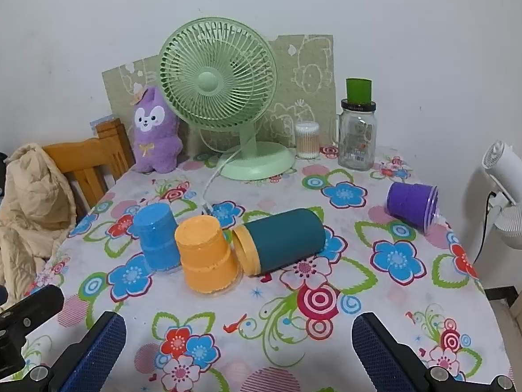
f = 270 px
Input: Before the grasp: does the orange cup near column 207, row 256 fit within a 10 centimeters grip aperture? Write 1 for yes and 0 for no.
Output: 1
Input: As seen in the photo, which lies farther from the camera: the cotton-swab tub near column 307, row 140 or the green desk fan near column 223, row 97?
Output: the cotton-swab tub
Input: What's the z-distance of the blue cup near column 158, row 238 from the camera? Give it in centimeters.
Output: 34.0 centimeters
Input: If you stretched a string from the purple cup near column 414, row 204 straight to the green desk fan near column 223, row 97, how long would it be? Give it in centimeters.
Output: 34.6 centimeters
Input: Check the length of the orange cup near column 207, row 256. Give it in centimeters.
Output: 9.2 centimeters
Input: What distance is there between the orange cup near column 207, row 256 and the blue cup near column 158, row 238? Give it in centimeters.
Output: 8.3 centimeters
